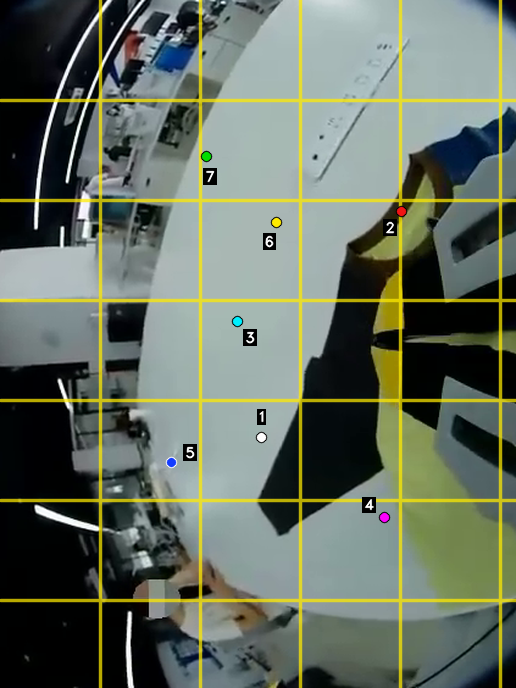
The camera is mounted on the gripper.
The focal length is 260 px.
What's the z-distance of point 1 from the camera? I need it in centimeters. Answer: 40.6
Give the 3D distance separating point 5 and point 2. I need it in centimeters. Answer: 109.0
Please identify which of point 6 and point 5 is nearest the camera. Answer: point 6
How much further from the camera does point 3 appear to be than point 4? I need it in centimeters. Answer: 22.7
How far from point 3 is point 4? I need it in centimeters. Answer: 37.4
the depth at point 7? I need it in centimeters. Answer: 54.6
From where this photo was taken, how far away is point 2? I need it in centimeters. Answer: 19.1
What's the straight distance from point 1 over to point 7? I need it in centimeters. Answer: 68.0
